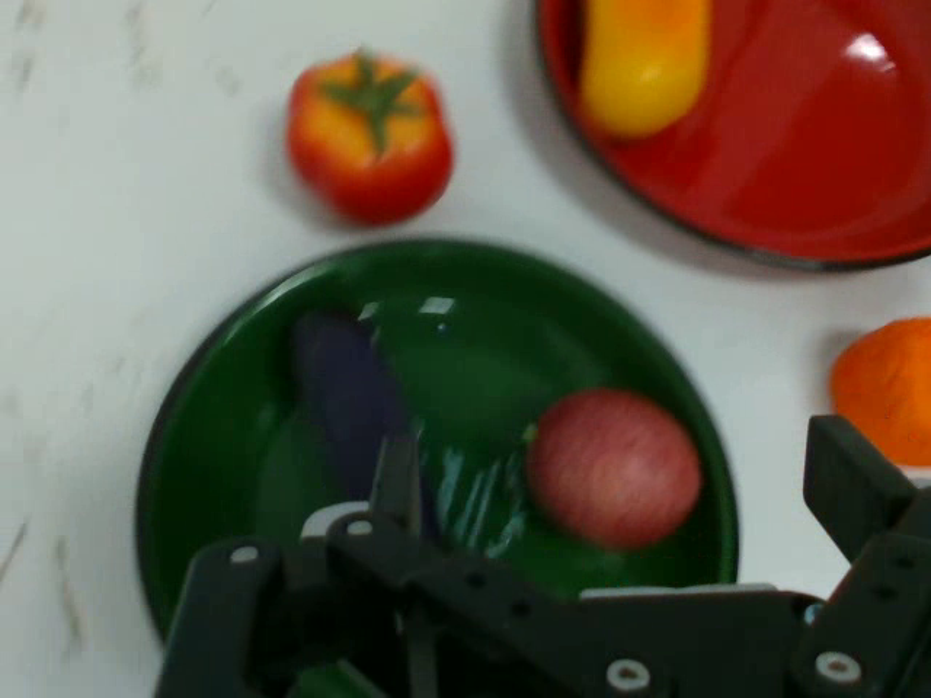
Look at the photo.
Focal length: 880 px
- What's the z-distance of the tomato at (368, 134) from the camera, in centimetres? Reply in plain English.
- The z-distance from the camera to the tomato at (368, 134) is 35.6 centimetres.
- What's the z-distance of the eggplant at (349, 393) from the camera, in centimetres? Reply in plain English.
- The z-distance from the camera to the eggplant at (349, 393) is 32.5 centimetres.
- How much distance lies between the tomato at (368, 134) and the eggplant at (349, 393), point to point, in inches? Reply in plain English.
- As the crow flies, the tomato at (368, 134) to the eggplant at (349, 393) is 4.2 inches.
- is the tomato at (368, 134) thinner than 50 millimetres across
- No
